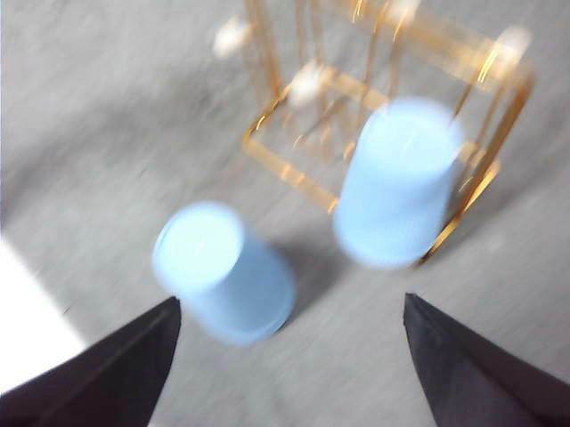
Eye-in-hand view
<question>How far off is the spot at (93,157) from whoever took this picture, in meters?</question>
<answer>That's 0.460 m.</answer>
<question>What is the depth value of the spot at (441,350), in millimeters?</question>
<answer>Somewhere near 97 mm.</answer>
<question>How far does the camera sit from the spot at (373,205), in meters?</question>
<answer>0.232 m or so.</answer>
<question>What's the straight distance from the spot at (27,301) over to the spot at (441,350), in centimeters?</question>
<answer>That's roughly 42.4 cm.</answer>
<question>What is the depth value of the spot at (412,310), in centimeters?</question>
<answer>It's about 11.4 cm away.</answer>
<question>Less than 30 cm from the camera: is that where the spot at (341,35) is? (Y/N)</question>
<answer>N</answer>
